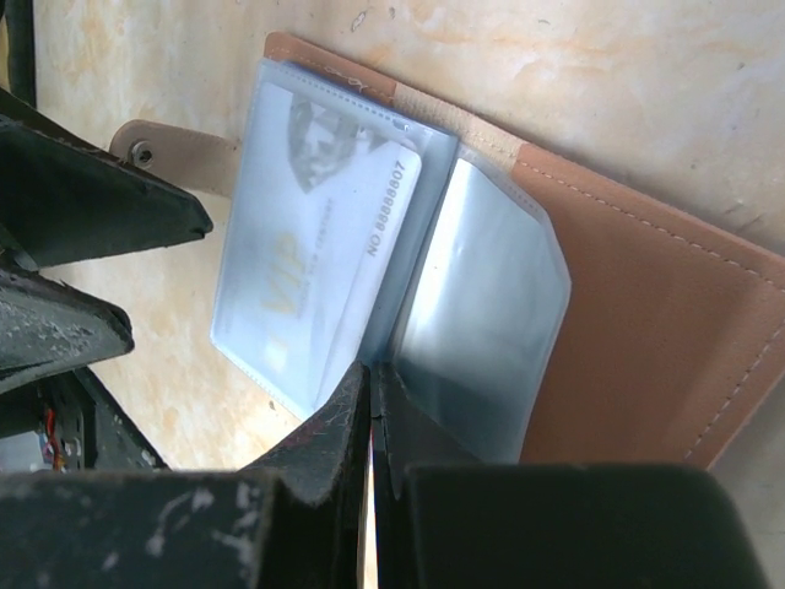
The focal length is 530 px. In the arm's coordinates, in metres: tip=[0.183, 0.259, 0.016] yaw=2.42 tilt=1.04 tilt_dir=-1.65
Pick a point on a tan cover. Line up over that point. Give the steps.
Tan cover: at (697, 313)
Going straight down, the gripper lands at: (392, 367)
Offset right in the picture: about 0.080 m
Offset up in the picture: about 0.025 m
Picture right, in the arm's axes = (cos(yaw), sin(yaw)) = (cos(2.42), sin(2.42)) = (-0.751, 0.661)
Picture up, in the arm's axes = (-sin(yaw), cos(yaw)) = (-0.661, -0.751)
Move = offset right * picture right + offset up * picture up = 0.080 * (-0.751, 0.661) + 0.025 * (-0.661, -0.751) = (-0.077, 0.034) m
Target = tip + move = (0.183, 0.259) + (-0.077, 0.034) = (0.106, 0.293) m
Length of the move = sqrt((-0.077)^2 + 0.034^2) = 0.084 m
Lined up before moving (within 0.02 m)? 0.084 >= 0.02, so no
